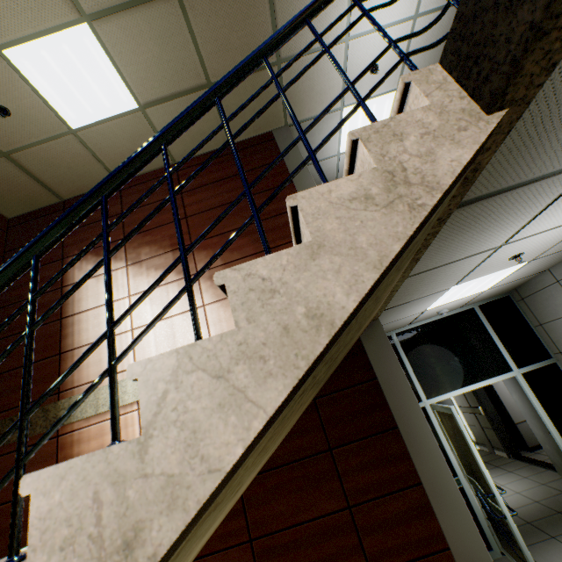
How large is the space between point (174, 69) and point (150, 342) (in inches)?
138

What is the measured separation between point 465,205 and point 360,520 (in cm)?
291

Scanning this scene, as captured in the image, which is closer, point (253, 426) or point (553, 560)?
point (253, 426)

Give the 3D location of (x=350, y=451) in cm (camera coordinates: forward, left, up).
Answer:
(288, -72, -175)

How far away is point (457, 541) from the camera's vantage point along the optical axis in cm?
249

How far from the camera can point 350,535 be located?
8.61 ft

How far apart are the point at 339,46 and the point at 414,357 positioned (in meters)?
5.01

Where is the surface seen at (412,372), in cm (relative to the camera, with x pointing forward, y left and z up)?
(486, -227, -159)

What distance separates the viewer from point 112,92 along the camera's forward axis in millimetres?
3629

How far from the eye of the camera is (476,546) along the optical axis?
2463mm

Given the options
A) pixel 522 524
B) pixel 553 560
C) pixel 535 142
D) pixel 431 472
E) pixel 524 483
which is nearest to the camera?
pixel 535 142

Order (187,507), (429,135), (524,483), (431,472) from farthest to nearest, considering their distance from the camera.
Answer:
(524,483) > (431,472) > (429,135) > (187,507)

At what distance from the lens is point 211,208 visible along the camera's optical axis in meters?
4.34

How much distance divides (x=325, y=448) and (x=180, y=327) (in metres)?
2.22

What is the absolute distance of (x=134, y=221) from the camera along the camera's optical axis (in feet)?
14.5

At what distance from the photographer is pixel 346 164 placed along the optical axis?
103cm

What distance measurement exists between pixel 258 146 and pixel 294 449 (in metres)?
4.43

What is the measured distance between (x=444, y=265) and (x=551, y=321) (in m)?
3.65

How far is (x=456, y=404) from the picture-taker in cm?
864

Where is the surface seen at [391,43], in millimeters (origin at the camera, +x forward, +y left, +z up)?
(1233, -484, 1043)

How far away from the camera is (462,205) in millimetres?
1593

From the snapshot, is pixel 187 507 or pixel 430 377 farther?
pixel 430 377

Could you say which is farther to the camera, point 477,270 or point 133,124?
point 133,124
